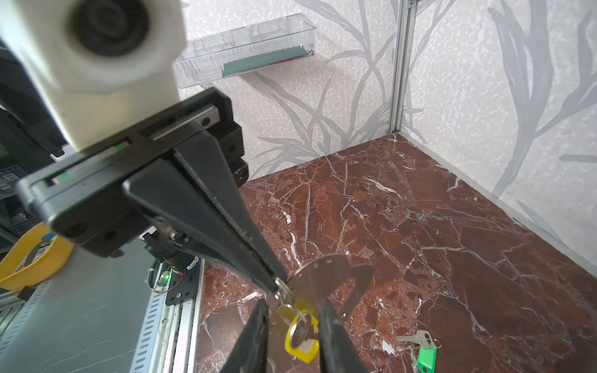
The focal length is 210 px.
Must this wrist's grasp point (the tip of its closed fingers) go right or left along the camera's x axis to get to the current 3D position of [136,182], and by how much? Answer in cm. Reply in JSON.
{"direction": "left", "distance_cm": 6.5}

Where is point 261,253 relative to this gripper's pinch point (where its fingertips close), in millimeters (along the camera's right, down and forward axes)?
(-13, -21, 6)

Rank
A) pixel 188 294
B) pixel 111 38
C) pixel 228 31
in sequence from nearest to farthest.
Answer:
1. pixel 111 38
2. pixel 188 294
3. pixel 228 31

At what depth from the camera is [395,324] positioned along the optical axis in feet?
1.200

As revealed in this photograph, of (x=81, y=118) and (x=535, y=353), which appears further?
(x=535, y=353)

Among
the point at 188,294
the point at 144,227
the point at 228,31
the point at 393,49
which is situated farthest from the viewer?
the point at 393,49

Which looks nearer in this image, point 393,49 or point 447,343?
point 447,343

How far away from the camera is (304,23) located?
22.64 inches

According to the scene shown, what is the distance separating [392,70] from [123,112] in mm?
812

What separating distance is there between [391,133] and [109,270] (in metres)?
1.000

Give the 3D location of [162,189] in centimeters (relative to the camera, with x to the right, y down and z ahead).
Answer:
(-5.7, 0.0, 9.3)

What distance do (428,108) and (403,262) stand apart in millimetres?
472

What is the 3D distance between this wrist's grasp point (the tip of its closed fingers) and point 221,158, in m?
0.074

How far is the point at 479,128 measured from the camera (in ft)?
1.693

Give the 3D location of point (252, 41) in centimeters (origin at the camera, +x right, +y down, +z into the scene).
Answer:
(-10.5, -37.7, 57.5)

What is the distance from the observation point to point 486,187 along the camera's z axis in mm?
539

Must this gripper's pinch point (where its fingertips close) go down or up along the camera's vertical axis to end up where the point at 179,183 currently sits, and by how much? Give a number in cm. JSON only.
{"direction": "up", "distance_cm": 5.2}

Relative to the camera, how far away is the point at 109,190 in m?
0.088

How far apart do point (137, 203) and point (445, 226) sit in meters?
0.570

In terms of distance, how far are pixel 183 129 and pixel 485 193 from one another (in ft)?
2.248

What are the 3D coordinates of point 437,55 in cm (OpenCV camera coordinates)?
(39.8, -33.8, 57.0)

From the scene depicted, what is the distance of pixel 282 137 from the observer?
765 millimetres

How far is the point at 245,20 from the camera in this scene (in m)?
0.555

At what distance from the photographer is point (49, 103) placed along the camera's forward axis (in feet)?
0.235

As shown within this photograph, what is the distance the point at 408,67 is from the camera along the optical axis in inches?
26.71

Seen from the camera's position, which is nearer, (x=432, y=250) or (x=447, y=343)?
(x=447, y=343)

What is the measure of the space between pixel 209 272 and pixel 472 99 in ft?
2.489
